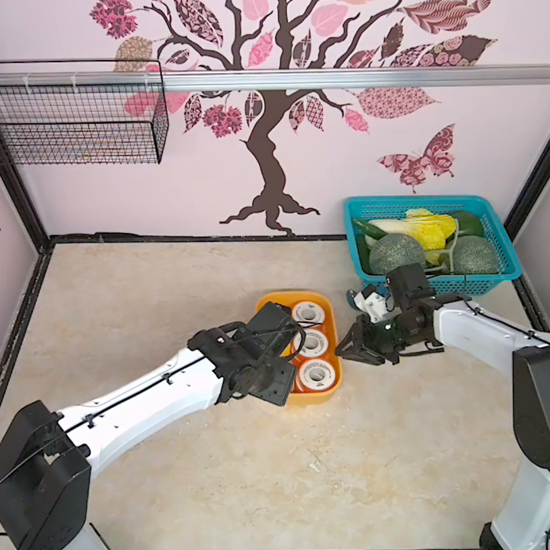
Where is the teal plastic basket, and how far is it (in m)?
(359, 207), 1.183 m
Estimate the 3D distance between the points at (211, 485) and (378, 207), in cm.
74.0
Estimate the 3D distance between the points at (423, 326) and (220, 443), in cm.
42.6
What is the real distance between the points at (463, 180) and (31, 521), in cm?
111.6
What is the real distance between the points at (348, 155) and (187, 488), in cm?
77.8
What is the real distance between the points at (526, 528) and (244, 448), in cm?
45.8
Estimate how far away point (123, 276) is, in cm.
117.4
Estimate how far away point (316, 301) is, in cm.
103.9
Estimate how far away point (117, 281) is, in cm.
116.6
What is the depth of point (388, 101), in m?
1.018
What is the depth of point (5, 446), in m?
0.460
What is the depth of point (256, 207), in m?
1.217
